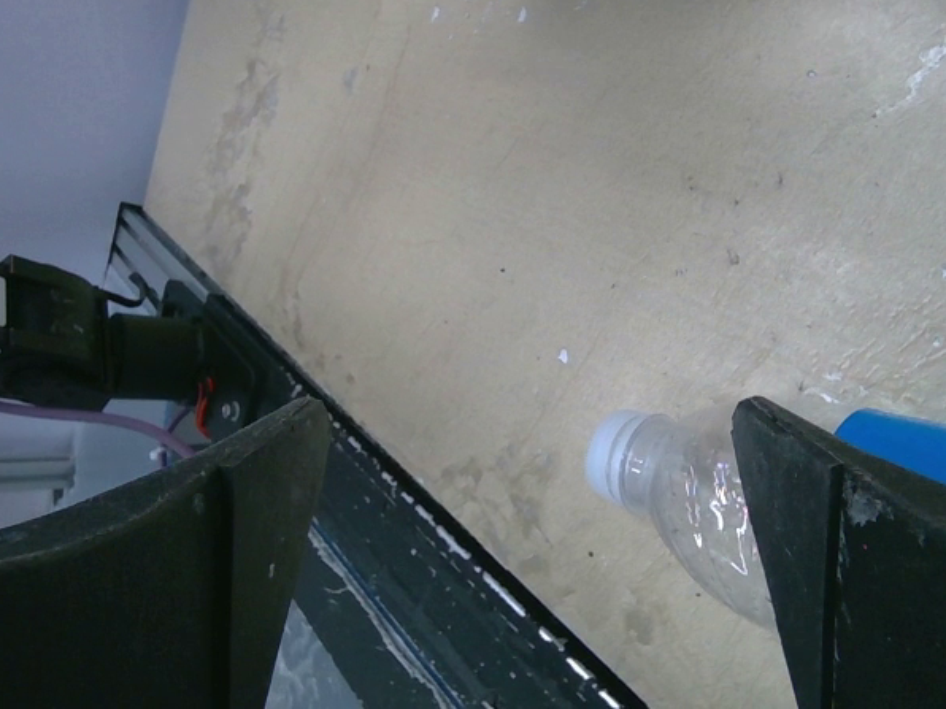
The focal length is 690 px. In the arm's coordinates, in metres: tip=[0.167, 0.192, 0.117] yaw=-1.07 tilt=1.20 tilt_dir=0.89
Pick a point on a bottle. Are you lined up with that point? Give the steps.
Bottle: at (661, 467)
Spot straight below the gripper: (764, 419)
Error right in the picture ≈ -0.011 m
Error up in the picture ≈ -0.014 m
Picture right, in the arm's axes = (cos(yaw), sin(yaw)) = (cos(-1.07), sin(-1.07)) = (0.480, -0.877)
Picture up, in the arm's axes = (-sin(yaw), cos(yaw)) = (0.877, 0.480)
Move = error right · picture right + error up · picture up = -0.011 · (0.480, -0.877) + (-0.014) · (0.877, 0.480) = (-0.018, 0.003) m
Goal = tip + move = (0.167, 0.192) + (-0.018, 0.003) = (0.149, 0.195) m
Length of the move = √((-0.018)² + 0.003²) = 0.018 m
Lined up (within 0.02 m)? 0.018 < 0.02, so yes
